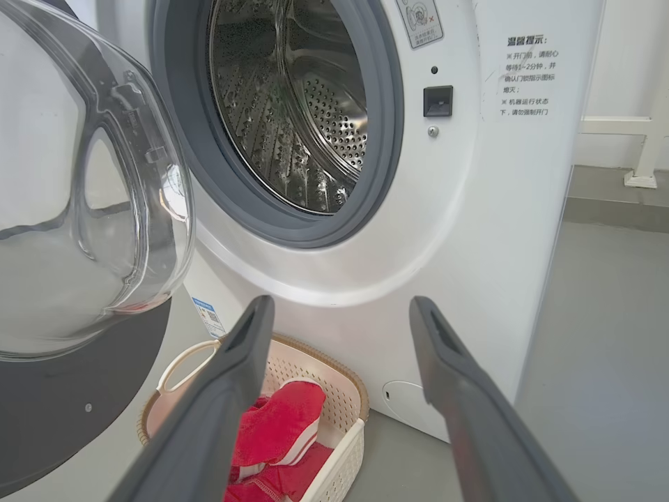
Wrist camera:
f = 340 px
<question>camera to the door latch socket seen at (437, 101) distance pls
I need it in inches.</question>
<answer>9.9</answer>
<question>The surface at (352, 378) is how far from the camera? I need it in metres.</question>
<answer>0.430</answer>
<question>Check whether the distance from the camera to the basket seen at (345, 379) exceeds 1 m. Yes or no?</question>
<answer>no</answer>
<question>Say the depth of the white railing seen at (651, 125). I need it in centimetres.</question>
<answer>73.7</answer>
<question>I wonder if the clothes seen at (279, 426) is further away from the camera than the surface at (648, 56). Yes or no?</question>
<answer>no</answer>
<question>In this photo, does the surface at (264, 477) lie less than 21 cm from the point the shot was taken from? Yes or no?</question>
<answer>no</answer>
